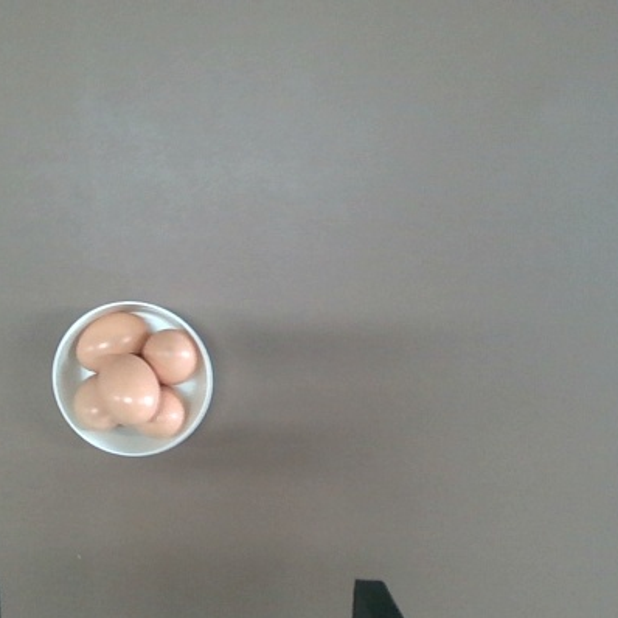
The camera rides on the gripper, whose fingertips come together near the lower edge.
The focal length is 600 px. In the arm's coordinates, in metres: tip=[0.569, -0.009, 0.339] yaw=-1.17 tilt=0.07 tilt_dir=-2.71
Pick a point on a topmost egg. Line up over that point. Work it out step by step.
Topmost egg: at (111, 334)
Where the gripper would land: (203, 380)
Error right in the picture ≈ -0.069 m
Error up in the picture ≈ 0.037 m
Picture right, in the arm's axes = (cos(yaw), sin(yaw)) = (cos(-1.17), sin(-1.17)) = (0.390, -0.921)
Picture up, in the arm's axes = (-sin(yaw), cos(yaw)) = (0.921, 0.390)
Move = error right · picture right + error up · picture up = -0.069 · (0.390, -0.921) + 0.037 · (0.921, 0.390) = (0.007, 0.078) m
New position = tip + move = (0.569, -0.009) + (0.007, 0.078) = (0.576, 0.069) m
Distance to move = √(0.007² + 0.078²) = 0.078 m
Already lined up (within 0.02 m)? 0.078 ≥ 0.02, so no
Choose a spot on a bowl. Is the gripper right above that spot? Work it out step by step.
Bowl: at (120, 441)
Where the gripper would land: (203, 380)
Error right in the picture ≈ -0.067 m
Error up in the picture ≈ -0.047 m
Picture right, in the arm's axes = (cos(yaw), sin(yaw)) = (cos(-1.17), sin(-1.17)) = (0.390, -0.921)
Picture up, in the arm's axes = (-sin(yaw), cos(yaw)) = (0.921, 0.390)
Move = error right · picture right + error up · picture up = -0.067 · (0.390, -0.921) + (-0.047) · (0.921, 0.390) = (-0.069, 0.043) m
New position = tip + move = (0.569, -0.009) + (-0.069, 0.043) = (0.500, 0.034) m
Distance to move = √((-0.069)² + 0.043²) = 0.081 m
Lined up (within 0.02 m)? 0.081 ≥ 0.02, so no
